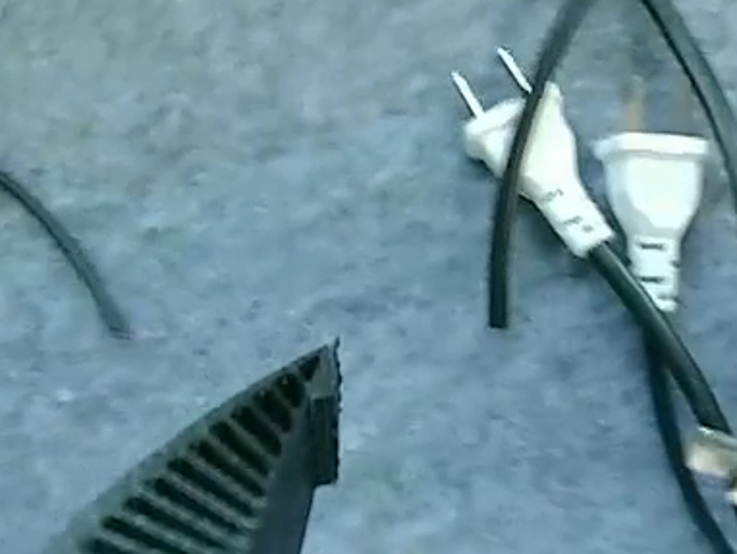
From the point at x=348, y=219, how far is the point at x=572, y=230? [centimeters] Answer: approx. 5.5 cm
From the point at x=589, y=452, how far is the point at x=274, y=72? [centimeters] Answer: approx. 12.4 cm
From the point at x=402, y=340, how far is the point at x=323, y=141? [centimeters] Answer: approx. 5.6 cm
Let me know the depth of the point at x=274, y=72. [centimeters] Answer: approx. 23.0 cm
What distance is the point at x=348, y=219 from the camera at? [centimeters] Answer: approx. 21.7 cm
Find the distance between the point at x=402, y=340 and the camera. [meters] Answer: approx. 0.208 m
